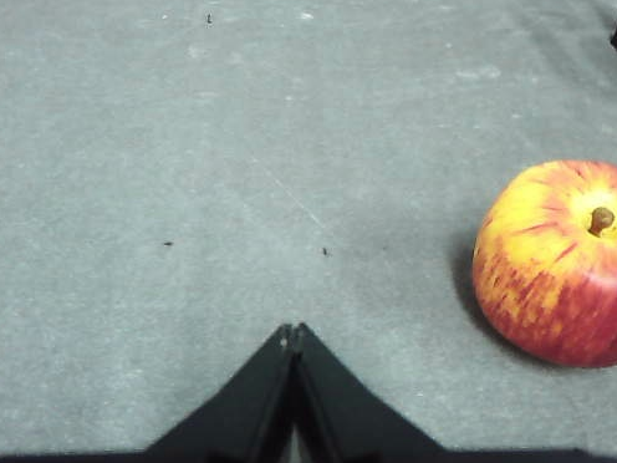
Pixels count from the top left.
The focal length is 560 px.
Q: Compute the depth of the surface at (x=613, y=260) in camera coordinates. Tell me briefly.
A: Close to 182 mm.
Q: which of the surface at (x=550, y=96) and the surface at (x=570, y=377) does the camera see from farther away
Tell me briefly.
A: Probably the surface at (x=550, y=96).
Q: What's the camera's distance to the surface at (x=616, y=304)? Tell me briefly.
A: Somewhere near 180 mm.
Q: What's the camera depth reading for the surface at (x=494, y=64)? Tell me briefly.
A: Roughly 411 mm from the viewpoint.
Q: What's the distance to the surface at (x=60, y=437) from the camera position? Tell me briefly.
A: I'd say 191 mm.
